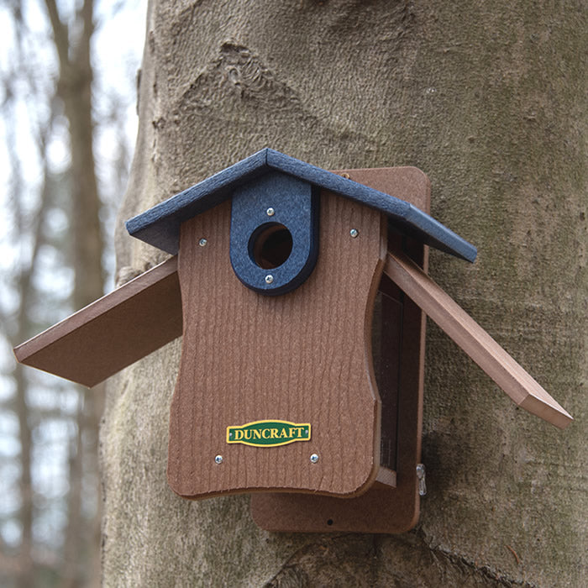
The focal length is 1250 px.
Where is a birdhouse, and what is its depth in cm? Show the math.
Position in the image: (292, 338)
Edges: (128, 228), (561, 426)
Span in the image = √((561 − 128)² + (426 − 228)²) = 476 px
True span ≈ 40.2 cm
Depth = focal length × true span / span in the image = 1250 × 40.2 / 476 = 105.6 cm
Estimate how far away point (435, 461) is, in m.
1.097
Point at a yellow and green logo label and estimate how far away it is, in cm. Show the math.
Position in the image: (268, 433)
Edges: (227, 434), (309, 432)
Span in the image = √((309 − 227)² + (434 − 432)²) = 82 px
True span ≈ 6.8 cm
Depth = focal length × true span / span in the image = 1250 × 6.8 / 82 = 103.7 cm
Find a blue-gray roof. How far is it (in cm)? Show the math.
Position in the image: (265, 161)
Edges: (128, 219), (474, 247)
Span in the image = √((474 − 128)² + (247 − 219)²) = 347 px
True span ≈ 29.3 cm
Depth = focal length × true span / span in the image = 1250 × 29.3 / 347 = 105.5 cm
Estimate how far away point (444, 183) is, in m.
1.154
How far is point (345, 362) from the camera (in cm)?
102.4
